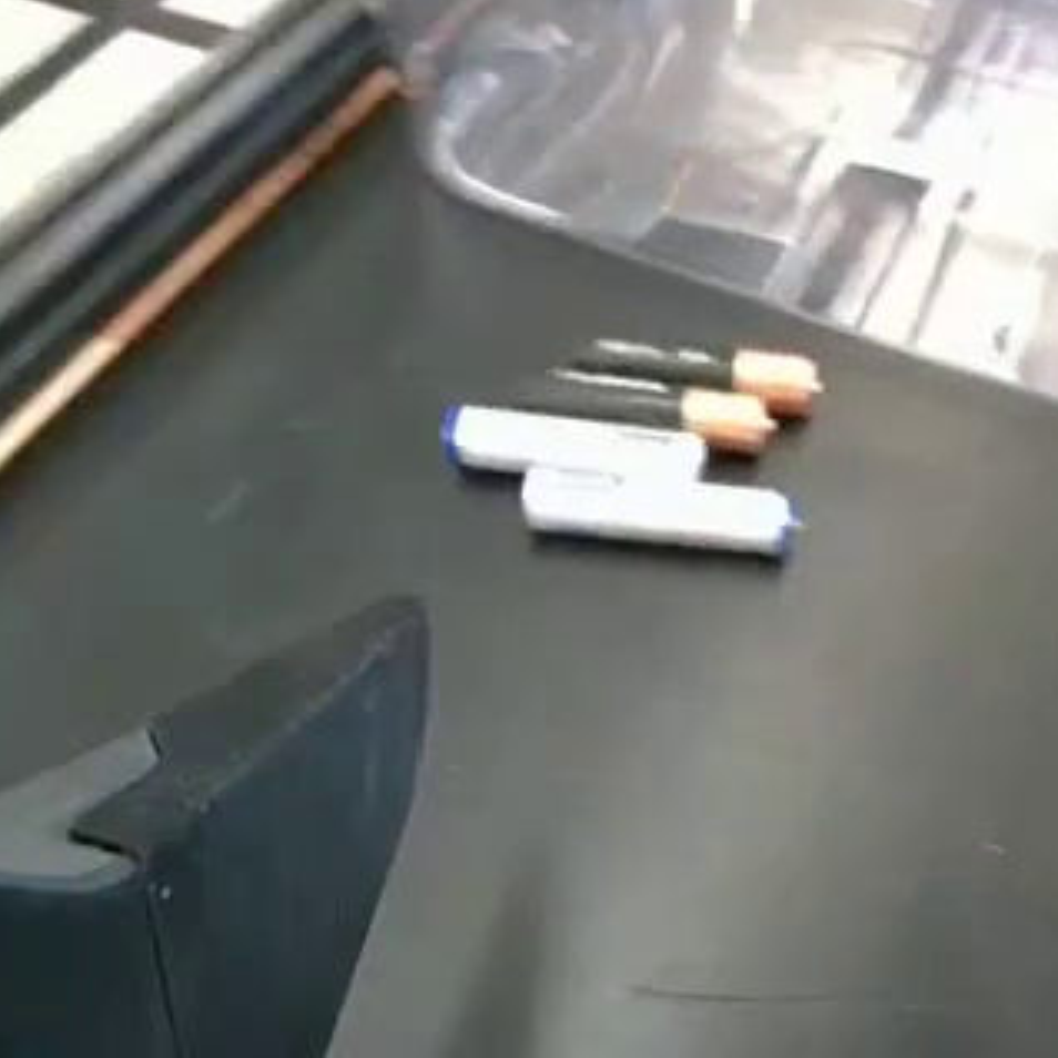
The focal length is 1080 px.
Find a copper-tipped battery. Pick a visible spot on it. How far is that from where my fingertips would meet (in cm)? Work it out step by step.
Where the fingertips would meet: pixel (762, 660), depth ≈ 11.0 cm
Copper-tipped battery: pixel (766, 374), depth ≈ 19.6 cm
Ahead = object depth - fingertip depth = 19.6 - 11.0 = 8.6 cm
Right of the fingertips ≈ 0.9 cm
Down from the fingertips ≈ -3.7 cm
Total distance = sqrt(ahead^2 + right^2 + down^2) = sqrt(8.6^2 + 0.9^2 + (-3.7)^2) = 9.4 cm
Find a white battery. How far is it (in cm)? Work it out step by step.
Position in the image: (500, 440)
Edges: (443, 436), (705, 450)
Span in pixels = sqrt((705 - 443)^2 + (450 - 436)^2) = 262 px
Real span ≈ 4.6 cm
Depth = focal length * real span / span in pixels = 1080 * 4.6 / 262 = 19.0 cm
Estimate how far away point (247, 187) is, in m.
0.234
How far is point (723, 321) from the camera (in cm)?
21.5
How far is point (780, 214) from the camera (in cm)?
23.4
